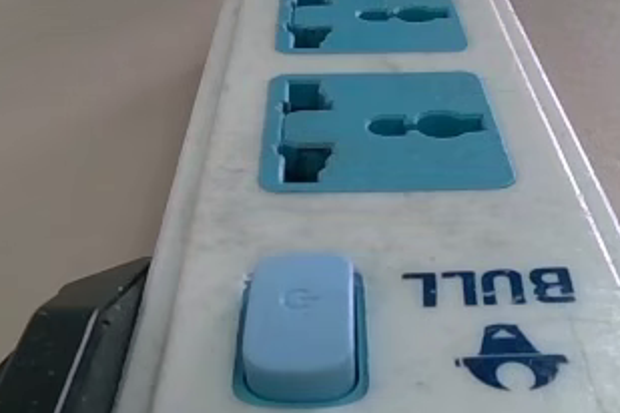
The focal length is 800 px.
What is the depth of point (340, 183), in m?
0.101
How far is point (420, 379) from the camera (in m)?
0.073
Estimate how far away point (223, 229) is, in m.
0.093
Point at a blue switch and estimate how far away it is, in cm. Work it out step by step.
Position in the image: (301, 329)
Endpoints: (239, 329), (362, 329)
Size in pixels = 362 − 239 = 123 px
Actual size ≈ 1.1 cm
Depth = focal length × actual size / size in pixels = 800 × 1.1 / 123 = 7.2 cm
